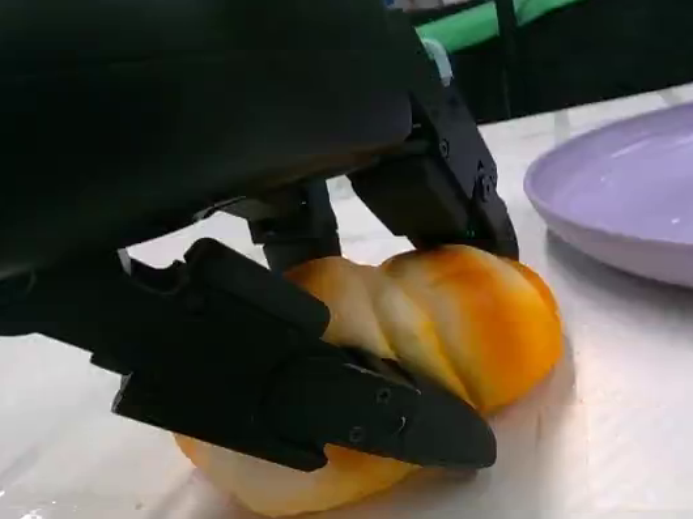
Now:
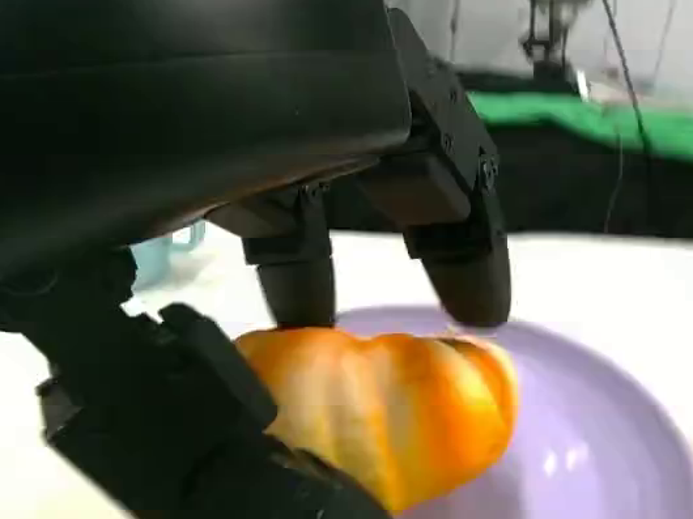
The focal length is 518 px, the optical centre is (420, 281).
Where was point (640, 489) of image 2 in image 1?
out of view
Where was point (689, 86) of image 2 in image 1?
out of view
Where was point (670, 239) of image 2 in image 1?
out of view
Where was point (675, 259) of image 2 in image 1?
out of view
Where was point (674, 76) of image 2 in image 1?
out of view
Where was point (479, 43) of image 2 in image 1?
out of view
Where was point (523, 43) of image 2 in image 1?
out of view
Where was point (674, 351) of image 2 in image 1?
out of view
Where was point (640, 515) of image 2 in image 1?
out of view
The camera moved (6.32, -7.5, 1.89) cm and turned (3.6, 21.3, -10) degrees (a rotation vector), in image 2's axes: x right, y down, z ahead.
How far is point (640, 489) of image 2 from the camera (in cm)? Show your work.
Match in image 1: out of view, so can't triangulate
Depth by eye ≈ 20.3 cm
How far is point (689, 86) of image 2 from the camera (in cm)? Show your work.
Match in image 1: out of view, so can't triangulate
Depth by eye ≈ 193.2 cm
